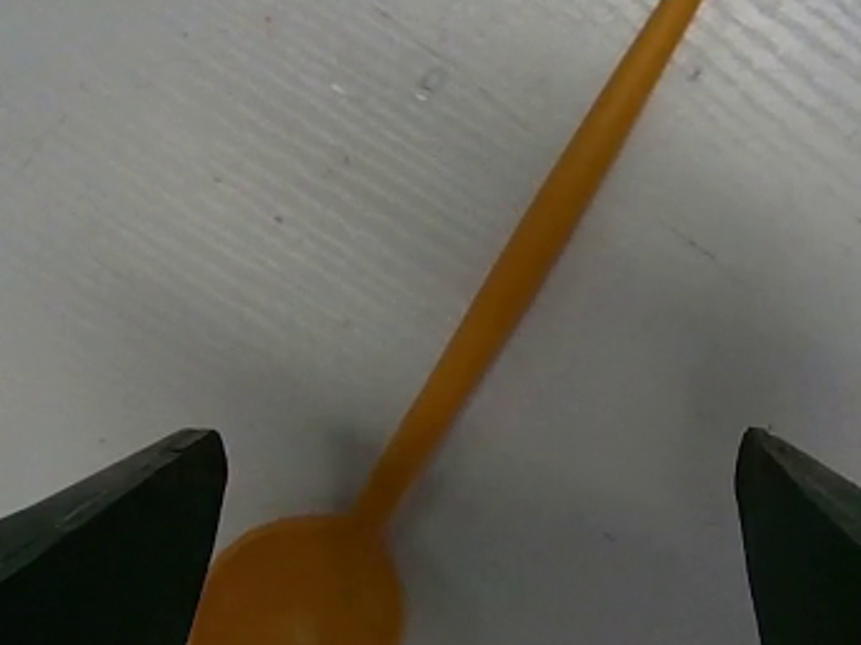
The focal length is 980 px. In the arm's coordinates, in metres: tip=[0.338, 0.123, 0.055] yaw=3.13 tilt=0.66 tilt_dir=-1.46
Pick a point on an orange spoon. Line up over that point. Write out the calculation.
Orange spoon: at (299, 618)
Spot straight below the gripper: (507, 383)
Offset right in the picture ~ -0.040 m
Offset up in the picture ~ -0.048 m
Picture right, in the arm's axes = (cos(yaw), sin(yaw)) = (cos(3.13), sin(3.13)) = (-1.000, 0.012)
Picture up, in the arm's axes = (-sin(yaw), cos(yaw)) = (-0.012, -1.000)
Move = offset right * picture right + offset up * picture up = -0.040 * (-1.000, 0.012) + (-0.048) * (-0.012, -1.000) = (0.041, 0.048) m
Target = tip + move = (0.338, 0.123) + (0.041, 0.048) = (0.379, 0.171) m
Length of the move = sqrt(0.041**2 + 0.048**2) = 0.063 m
Lined up already (within 0.02 m)? 0.063 >= 0.02, so no
